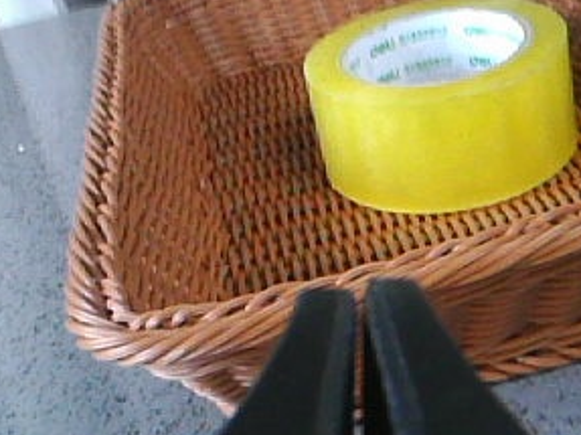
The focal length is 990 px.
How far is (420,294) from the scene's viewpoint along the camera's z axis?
108 millimetres

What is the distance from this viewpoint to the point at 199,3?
1.769 feet

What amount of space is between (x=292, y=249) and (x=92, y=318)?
0.418 ft

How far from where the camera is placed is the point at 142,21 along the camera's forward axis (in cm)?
52.0

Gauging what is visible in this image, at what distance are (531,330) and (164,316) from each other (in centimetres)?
11.1

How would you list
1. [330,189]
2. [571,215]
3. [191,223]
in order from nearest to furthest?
[571,215] → [191,223] → [330,189]

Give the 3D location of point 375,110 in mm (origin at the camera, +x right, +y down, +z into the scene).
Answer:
(31, -40, 367)

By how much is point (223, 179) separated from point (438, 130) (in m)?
0.119

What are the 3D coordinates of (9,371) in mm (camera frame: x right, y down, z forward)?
(-101, 54, 381)

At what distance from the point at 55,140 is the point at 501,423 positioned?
1.626ft

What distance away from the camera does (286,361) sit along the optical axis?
0.315 ft

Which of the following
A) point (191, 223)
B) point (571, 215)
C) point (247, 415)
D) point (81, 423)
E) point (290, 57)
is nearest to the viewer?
point (247, 415)

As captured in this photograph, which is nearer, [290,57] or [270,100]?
[270,100]

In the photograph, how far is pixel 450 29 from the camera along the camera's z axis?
43.4 centimetres

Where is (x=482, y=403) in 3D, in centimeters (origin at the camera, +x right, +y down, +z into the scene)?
(1.6, 1.6, 8.5)

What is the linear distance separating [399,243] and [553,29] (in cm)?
10.8

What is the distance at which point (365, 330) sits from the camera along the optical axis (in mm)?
109

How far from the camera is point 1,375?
14.94 inches

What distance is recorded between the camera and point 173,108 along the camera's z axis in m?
0.475

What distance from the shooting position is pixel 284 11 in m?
0.543

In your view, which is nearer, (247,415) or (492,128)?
(247,415)

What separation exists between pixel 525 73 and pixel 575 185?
5.0cm

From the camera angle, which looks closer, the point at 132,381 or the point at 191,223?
the point at 132,381
